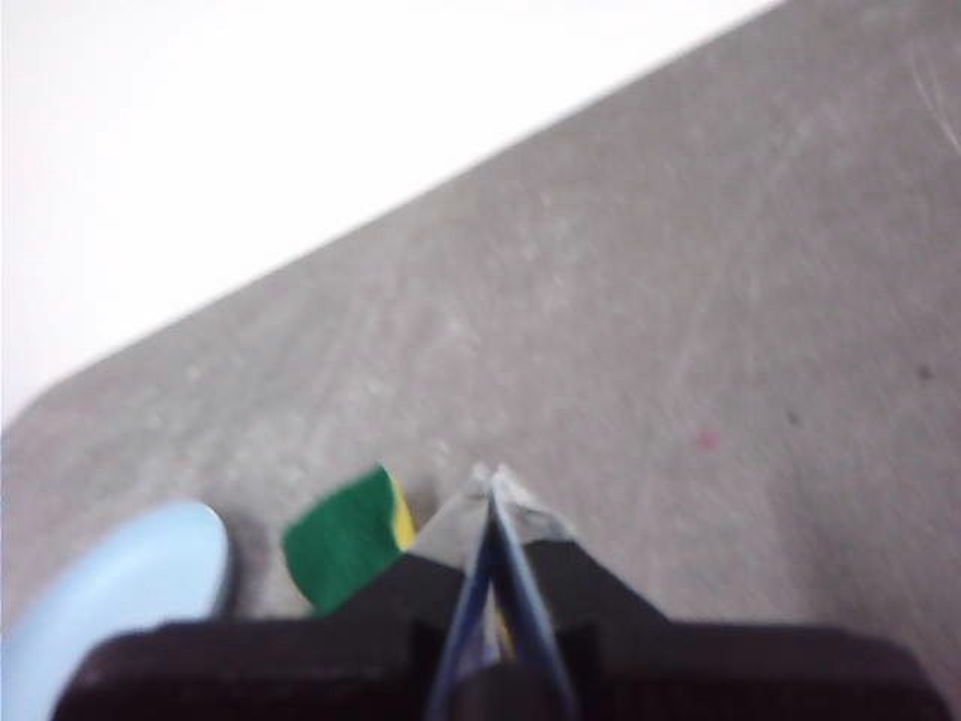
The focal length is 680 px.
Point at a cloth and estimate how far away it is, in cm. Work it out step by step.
Position in the image: (349, 556)
Edge pixels: (293, 581), (402, 494)
Size in the image = √((402 - 293)² + (581 - 494)²) = 139 px
True size ≈ 6.8 cm
Depth = focal length · true size / size in the image = 680 · 6.8 / 139 = 33.3 cm
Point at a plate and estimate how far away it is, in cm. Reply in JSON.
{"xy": [120, 588], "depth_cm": 45.8}
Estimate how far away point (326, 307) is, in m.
0.679
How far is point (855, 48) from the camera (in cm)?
51.5
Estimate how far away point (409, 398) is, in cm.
46.7
